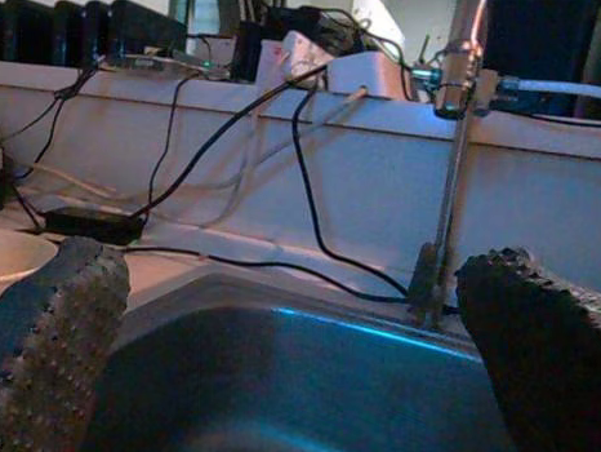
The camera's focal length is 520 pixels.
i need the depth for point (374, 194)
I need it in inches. Point (374, 194) sits about 24.8 in away.
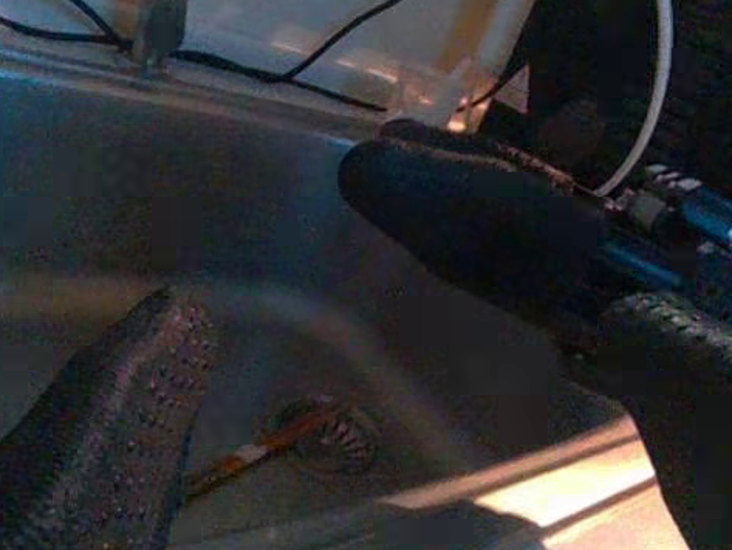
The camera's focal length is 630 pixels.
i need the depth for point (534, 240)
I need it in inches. Point (534, 240) sits about 5.6 in away.
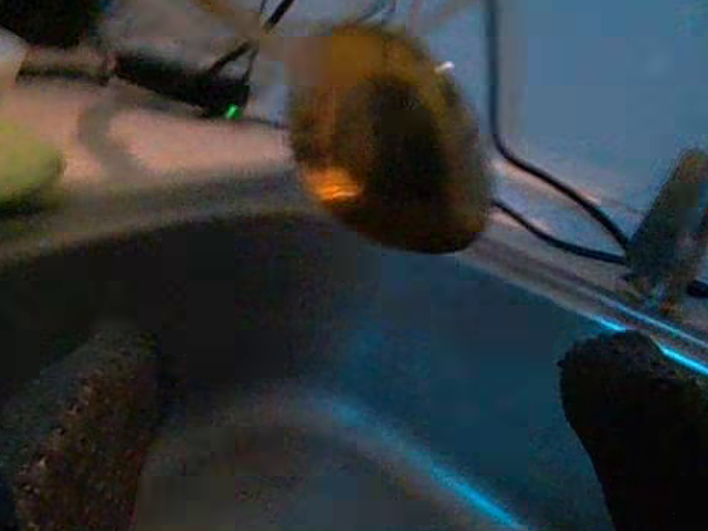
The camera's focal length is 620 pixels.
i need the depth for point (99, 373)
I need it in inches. Point (99, 373) sits about 3.0 in away.
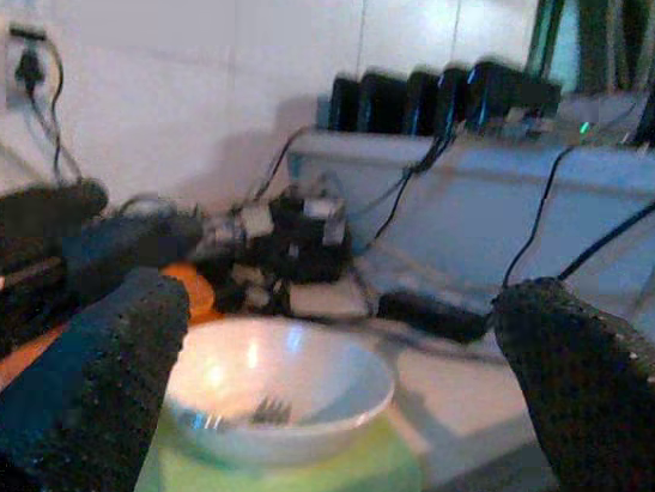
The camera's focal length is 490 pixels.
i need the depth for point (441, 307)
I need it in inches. Point (441, 307) sits about 23.7 in away.
